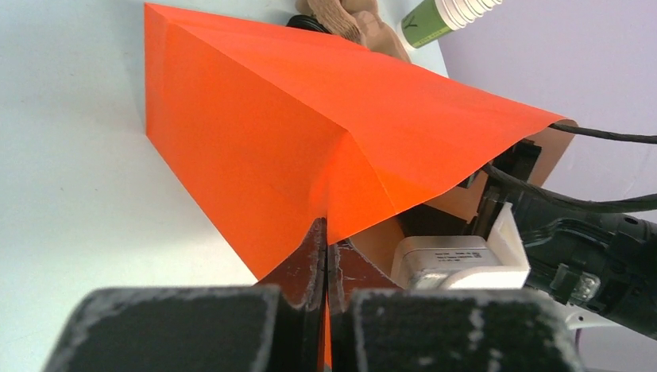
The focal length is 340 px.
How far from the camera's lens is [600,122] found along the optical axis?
0.654 metres

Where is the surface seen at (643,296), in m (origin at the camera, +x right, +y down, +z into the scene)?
(0.150, 0.052, 0.159)

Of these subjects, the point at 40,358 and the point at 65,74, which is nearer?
the point at 40,358

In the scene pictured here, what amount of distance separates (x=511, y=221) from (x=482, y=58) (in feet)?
2.532

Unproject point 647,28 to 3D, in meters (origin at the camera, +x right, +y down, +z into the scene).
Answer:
(0.564, -0.279, 0.595)

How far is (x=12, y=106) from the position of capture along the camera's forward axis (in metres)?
0.252

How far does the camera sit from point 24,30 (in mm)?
268

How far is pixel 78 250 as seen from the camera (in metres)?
0.257

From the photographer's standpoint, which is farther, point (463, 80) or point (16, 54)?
point (463, 80)

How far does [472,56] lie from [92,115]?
2.638ft

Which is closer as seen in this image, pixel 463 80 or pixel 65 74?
pixel 65 74

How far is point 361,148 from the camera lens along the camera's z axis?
0.125 meters

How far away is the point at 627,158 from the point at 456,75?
1.299ft

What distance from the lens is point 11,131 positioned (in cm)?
24.8

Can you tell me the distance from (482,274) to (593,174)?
2.359 ft

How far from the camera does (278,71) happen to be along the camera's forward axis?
17.8 cm

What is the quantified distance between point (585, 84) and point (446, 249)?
28.68 inches

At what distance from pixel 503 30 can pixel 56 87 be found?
83.1 cm

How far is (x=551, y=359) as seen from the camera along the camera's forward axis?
29 millimetres

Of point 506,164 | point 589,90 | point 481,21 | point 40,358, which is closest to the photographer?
point 506,164

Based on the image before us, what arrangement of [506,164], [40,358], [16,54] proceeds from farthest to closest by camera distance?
1. [16,54]
2. [40,358]
3. [506,164]

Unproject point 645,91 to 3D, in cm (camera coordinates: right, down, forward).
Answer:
(57.0, -16.9, 60.4)

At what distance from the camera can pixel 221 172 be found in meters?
0.206
